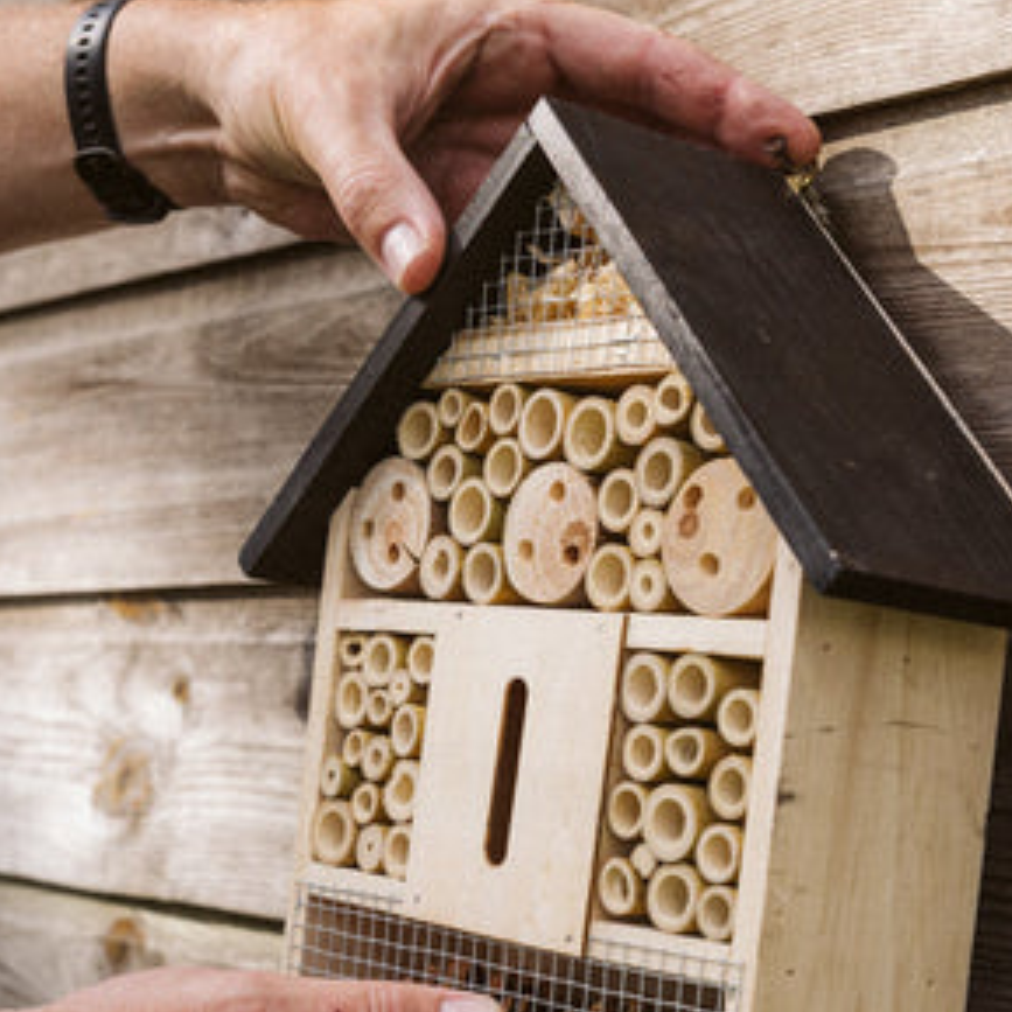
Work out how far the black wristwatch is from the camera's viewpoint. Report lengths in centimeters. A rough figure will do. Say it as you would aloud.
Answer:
seventy-eight centimetres
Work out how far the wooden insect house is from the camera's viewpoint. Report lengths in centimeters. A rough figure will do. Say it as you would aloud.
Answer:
sixty-one centimetres
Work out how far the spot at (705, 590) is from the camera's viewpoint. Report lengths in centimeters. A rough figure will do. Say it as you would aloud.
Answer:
sixty centimetres
